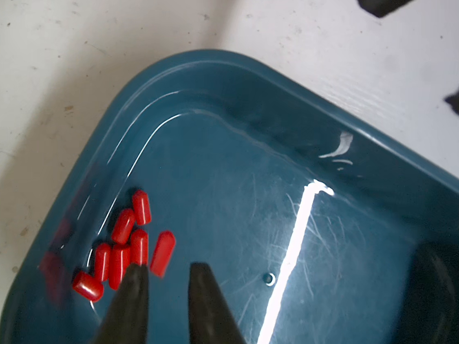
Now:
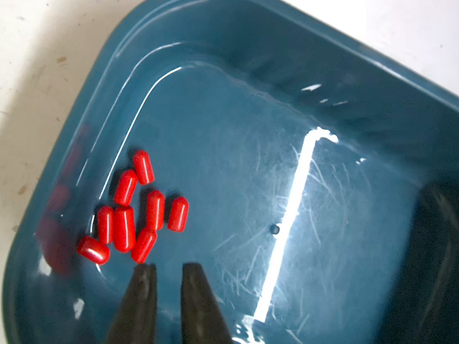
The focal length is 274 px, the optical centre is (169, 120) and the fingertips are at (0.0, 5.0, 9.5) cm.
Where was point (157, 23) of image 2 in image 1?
[161, 81]
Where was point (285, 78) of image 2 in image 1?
[283, 132]
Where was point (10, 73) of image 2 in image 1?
[20, 118]
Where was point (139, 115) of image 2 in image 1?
[140, 157]
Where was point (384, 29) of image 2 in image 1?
[379, 89]
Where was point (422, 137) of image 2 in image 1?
[416, 201]
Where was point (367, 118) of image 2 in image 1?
[363, 177]
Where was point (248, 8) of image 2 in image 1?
[248, 75]
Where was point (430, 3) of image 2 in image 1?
[426, 66]
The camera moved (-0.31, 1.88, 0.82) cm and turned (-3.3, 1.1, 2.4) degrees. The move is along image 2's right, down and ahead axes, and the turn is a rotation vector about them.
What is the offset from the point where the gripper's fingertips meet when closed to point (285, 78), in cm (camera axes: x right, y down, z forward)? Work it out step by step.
Match in image 1: (283, 132)
Lens distortion: small, but non-square pixels can throw off triangulation
Depth ≈ 15.6 cm
Right of the camera ≈ 6.6 cm
Down from the camera ≈ -2.2 cm
Offset = (right, down, depth) − fingertips = (6.6, -2.2, 15.6) − (0.0, 5.0, 9.5) = (6.6, -7.2, 6.1) cm
Between the fingers? no
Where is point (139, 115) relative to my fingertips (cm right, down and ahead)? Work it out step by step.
Match in image 1: (140, 157)
Lens distortion: small, but non-square pixels can throw off triangulation
Depth ≈ 16.1 cm
Right of the camera = (x − centre x) × depth ÷ focal length = (139 − 169) × 16.1 ÷ 274 = -1.8 cm
Down from the camera = (y − centre y) × depth ÷ focal length = (115 − 120) × 16.1 ÷ 274 = -0.3 cm
Offset = (right, down, depth) − fingertips = (-1.8, -0.3, 16.1) − (0.0, 5.0, 9.5) = (-1.8, -5.3, 6.6) cm
Between the fingers? no
